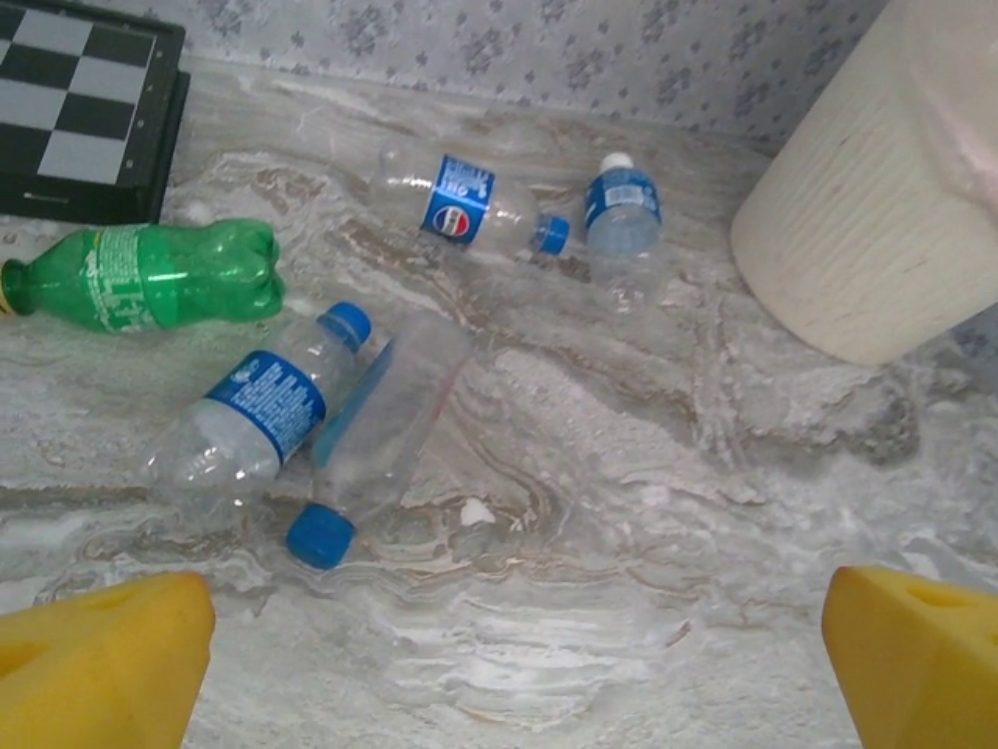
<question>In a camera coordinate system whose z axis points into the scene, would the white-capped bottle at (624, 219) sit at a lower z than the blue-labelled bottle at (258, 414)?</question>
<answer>No</answer>
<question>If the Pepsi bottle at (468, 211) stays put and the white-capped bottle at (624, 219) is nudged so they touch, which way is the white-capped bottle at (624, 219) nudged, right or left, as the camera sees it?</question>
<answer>Left</answer>
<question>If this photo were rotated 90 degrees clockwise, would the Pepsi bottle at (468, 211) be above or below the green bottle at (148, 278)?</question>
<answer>Below</answer>
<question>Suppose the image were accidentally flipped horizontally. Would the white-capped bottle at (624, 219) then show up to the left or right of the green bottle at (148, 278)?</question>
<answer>Left</answer>
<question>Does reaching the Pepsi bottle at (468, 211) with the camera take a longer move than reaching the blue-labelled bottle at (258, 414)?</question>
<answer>Yes</answer>
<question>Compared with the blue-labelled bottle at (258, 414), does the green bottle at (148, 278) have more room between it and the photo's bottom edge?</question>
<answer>Yes</answer>
